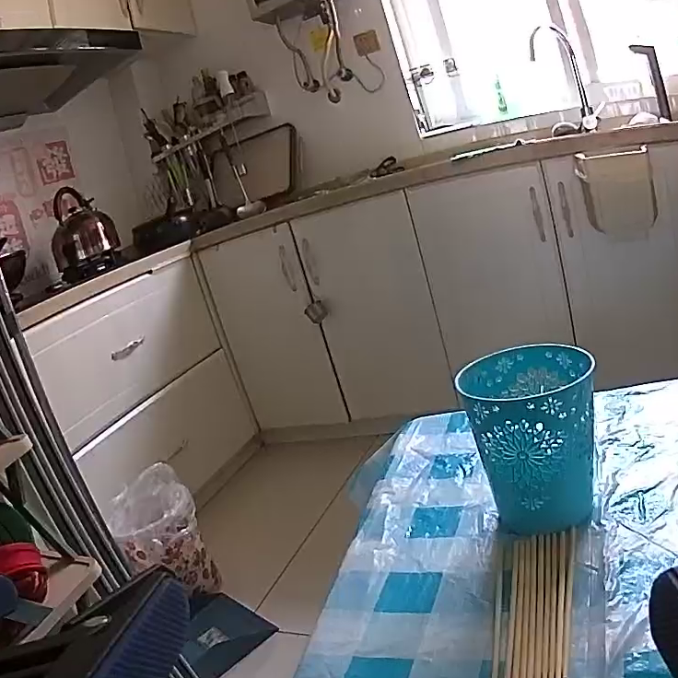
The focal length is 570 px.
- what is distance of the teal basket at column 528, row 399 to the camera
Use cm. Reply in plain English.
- The teal basket at column 528, row 399 has a depth from the camera of 47 centimetres.
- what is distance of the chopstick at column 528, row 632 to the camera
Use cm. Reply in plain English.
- The chopstick at column 528, row 632 has a depth from the camera of 43 centimetres.
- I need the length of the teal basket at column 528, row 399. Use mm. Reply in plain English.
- The span of the teal basket at column 528, row 399 along its longest direction is 192 millimetres.
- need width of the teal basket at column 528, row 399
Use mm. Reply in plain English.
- The physical width of the teal basket at column 528, row 399 comes out to 108 millimetres.
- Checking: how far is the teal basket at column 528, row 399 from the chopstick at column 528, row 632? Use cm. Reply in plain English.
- The chopstick at column 528, row 632 lies at a distance from the teal basket at column 528, row 399 of about 19 centimetres.
